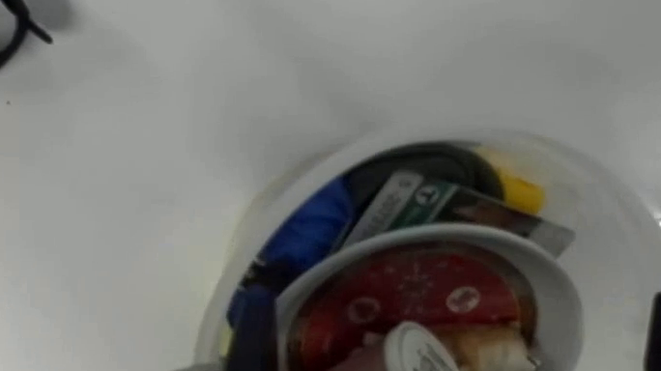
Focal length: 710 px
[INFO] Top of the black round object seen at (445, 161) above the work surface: 0.6 inches.
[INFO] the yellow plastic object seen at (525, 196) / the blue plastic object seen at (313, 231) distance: 2.7 inches.
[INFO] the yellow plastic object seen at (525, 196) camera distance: 8.7 inches.
